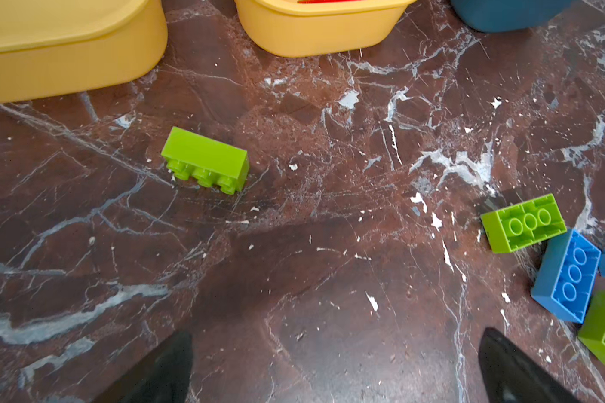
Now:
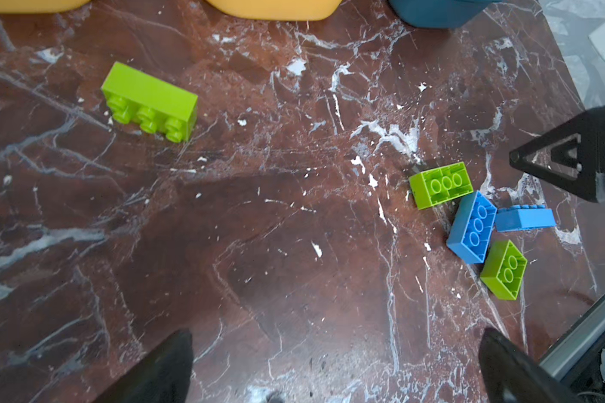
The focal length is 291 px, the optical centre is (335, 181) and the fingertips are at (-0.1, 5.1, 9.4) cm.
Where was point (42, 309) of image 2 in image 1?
[117, 361]
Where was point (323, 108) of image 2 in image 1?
[378, 142]
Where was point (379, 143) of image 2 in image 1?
[443, 175]
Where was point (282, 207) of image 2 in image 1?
[335, 256]
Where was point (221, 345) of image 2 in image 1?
out of view
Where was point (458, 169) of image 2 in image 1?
[545, 203]
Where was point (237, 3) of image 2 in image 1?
[286, 46]
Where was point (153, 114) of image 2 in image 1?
[206, 174]
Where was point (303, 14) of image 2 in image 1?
[354, 44]
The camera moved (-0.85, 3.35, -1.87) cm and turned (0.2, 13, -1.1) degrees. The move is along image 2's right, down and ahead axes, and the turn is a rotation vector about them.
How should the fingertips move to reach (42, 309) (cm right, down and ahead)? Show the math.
In image 1: (117, 361)
Lens distortion: small
Without the rotation = (117, 361) rotated by (-0.2, -13, 1.1) degrees = (-15, 400)
Disparity in y = 400 - 309 = 91 px
Pixels from centre = 400 - 181 = 219 px
Depth = (focal length * move down - pixels from centre * move ahead) / disparity = (291 * 3.35 - 219 * (-1.87)) / 91 = (974.85 - (-409.53)) / 91 = 1384.38 / 91 = 15.2 cm
Right of the camera: about -15.4 cm
Down from the camera: about 6.3 cm
Offset = (right, down, depth) - fingertips = (-15.4, 6.3, 15.2) - (-0.1, 5.1, 9.4) = (-15.3, 1.2, 5.8) cm
Is that point where the fingertips would close? no
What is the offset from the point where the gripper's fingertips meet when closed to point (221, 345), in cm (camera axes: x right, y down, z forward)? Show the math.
In image 1: out of view, so can't triangulate
Depth: about 19.0 cm
Right of the camera: about -7.5 cm
Down from the camera: about 10.0 cm
Offset = (right, down, depth) - fingertips = (-7.5, 10.0, 19.0) - (-0.1, 5.1, 9.4) = (-7.4, 4.9, 9.6) cm
Is that point where the fingertips would close? no
